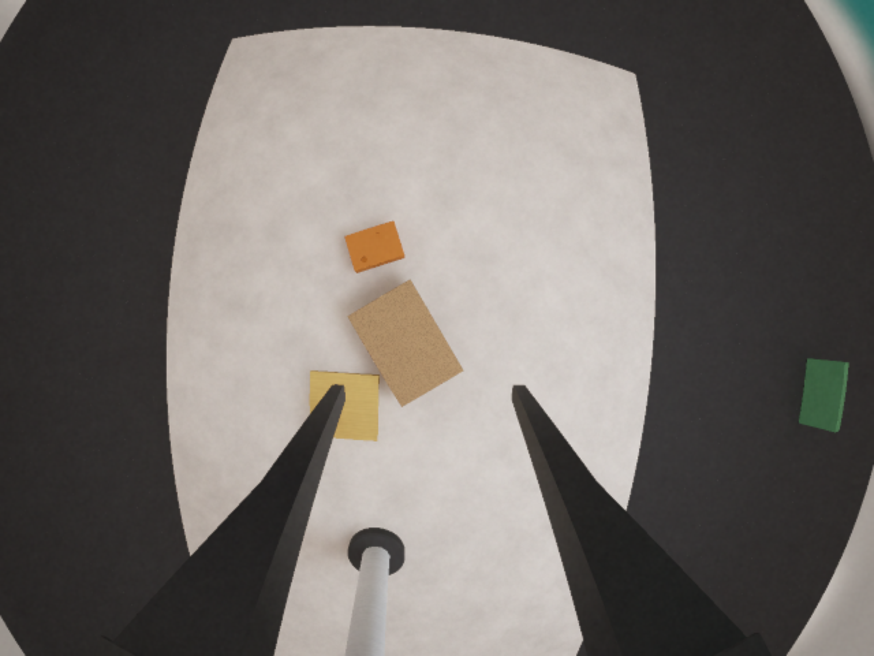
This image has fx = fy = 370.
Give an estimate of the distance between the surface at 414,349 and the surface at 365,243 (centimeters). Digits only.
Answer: 15
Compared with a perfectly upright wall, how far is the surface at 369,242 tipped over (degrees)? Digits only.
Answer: 89
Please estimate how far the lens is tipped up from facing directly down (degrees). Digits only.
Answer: 4
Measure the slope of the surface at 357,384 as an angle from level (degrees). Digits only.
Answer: 0
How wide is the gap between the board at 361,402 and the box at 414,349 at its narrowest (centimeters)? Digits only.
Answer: 1
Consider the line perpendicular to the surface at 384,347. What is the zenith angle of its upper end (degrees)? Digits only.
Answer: 0
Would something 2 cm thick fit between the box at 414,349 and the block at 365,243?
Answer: Yes.
